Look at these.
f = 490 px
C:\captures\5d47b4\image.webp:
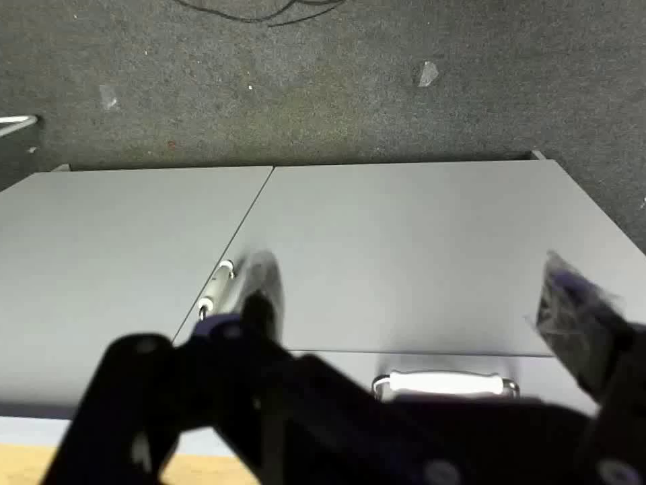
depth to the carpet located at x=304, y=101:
101.5 centimetres.
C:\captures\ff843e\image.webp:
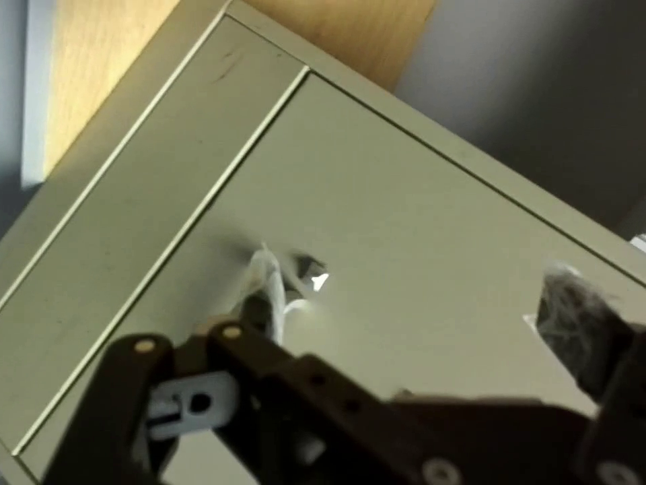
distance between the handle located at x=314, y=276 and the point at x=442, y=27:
76.2 centimetres.
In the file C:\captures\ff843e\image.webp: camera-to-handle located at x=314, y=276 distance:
31.2 centimetres.
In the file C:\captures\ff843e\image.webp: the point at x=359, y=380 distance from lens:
30.3 centimetres.
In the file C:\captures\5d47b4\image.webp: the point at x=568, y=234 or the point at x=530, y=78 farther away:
The point at x=530, y=78.
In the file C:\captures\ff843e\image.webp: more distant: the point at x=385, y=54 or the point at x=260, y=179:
The point at x=385, y=54.
